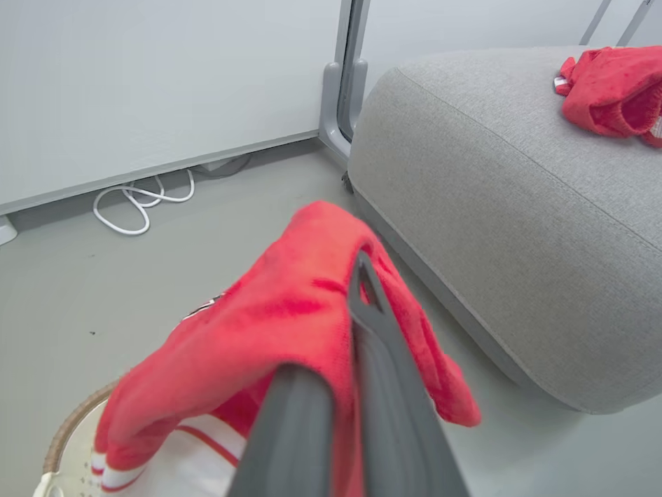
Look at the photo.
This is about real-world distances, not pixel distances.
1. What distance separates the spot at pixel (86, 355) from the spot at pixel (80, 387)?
48 mm
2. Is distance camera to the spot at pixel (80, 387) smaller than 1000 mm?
yes
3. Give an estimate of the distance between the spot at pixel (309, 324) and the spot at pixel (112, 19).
640 mm
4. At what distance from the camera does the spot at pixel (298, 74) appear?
724 mm
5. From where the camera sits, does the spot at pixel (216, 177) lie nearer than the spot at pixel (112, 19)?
no
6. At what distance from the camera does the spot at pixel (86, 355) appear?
519 mm
